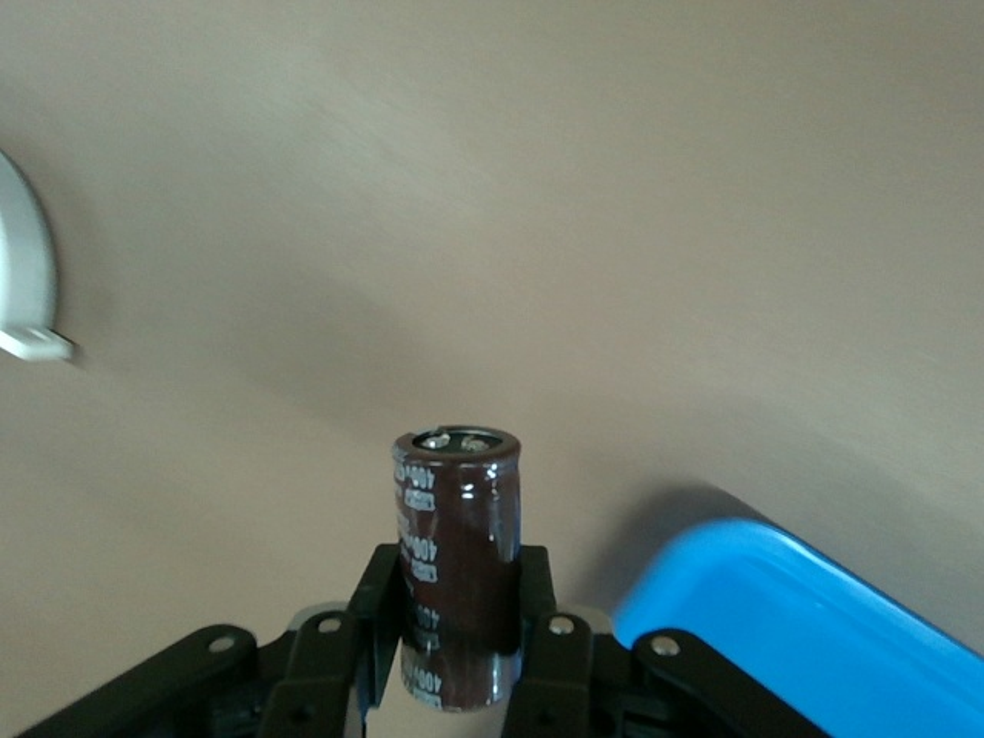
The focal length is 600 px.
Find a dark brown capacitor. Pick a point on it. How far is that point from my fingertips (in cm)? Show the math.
Where the fingertips would meet: pixel (459, 600), depth ≈ 16.4 cm
Dark brown capacitor: pixel (458, 563), depth ≈ 13.4 cm
Forward = object depth − fingertip depth = 13.4 − 16.4 = -3.0 cm
Right of the fingertips ≈ 0.2 cm
Down from the fingertips ≈ -2.0 cm
Total distance = √(forward² + right² + down²) = √((-3.0)² + 0.2² + (-2.0)²) = 3.6 cm
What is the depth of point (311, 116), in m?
0.275
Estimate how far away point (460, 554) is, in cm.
13.3
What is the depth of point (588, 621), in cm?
12.1
